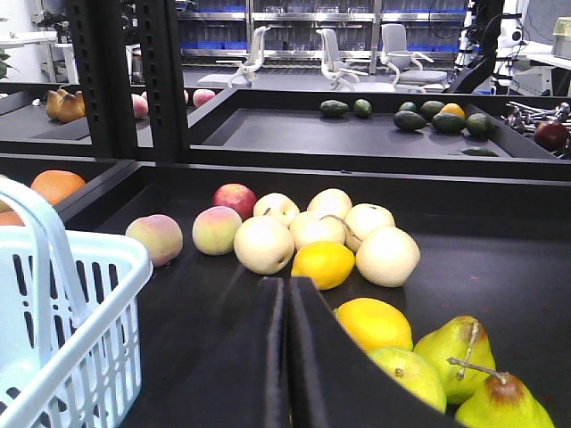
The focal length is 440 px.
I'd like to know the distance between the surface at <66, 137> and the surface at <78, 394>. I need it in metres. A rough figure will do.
1.06 m.
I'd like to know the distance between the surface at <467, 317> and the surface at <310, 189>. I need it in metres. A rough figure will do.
0.45 m.
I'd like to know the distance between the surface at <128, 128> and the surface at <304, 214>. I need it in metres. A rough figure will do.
0.47 m.
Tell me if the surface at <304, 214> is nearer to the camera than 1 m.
Yes.
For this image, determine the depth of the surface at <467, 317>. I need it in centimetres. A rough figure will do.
42 cm.
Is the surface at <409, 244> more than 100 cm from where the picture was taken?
No.
